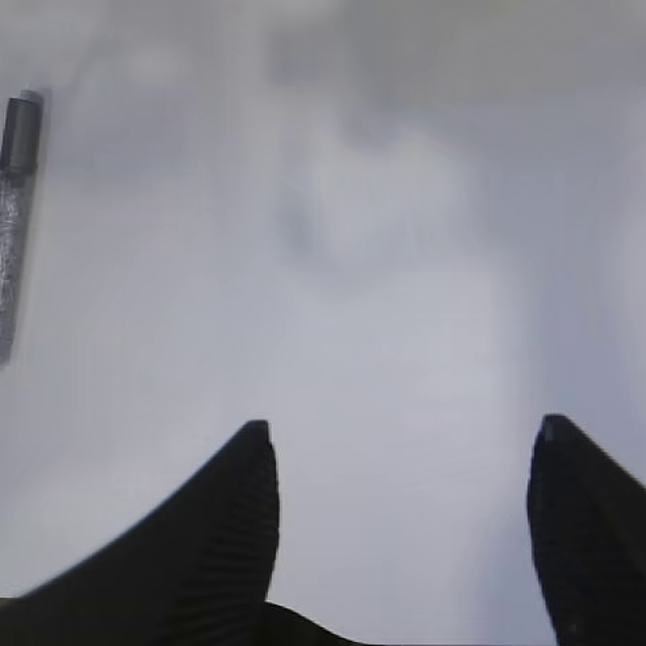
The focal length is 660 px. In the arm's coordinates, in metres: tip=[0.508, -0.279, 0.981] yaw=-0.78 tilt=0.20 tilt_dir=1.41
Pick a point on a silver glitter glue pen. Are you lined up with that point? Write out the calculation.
Silver glitter glue pen: at (16, 168)
Going straight down, the gripper lands at: (440, 249)
Offset right in the picture ≈ -0.191 m
Offset up in the picture ≈ 0.034 m
Picture right, in the arm's axes = (cos(yaw), sin(yaw)) = (cos(-0.78), sin(-0.78)) = (0.711, -0.703)
Picture up, in the arm's axes = (-sin(yaw), cos(yaw)) = (0.703, 0.711)
Move = offset right × picture right + offset up × picture up = -0.191 × (0.711, -0.703) + 0.034 × (0.703, 0.711) = (-0.112, 0.158) m
Goal = tip + move = (0.508, -0.279) + (-0.112, 0.158) = (0.396, -0.121) m
Length of the move = √((-0.112)² + 0.158²) = 0.194 m
Lined up (within 0.02 m)? 0.194 ≥ 0.02, so no
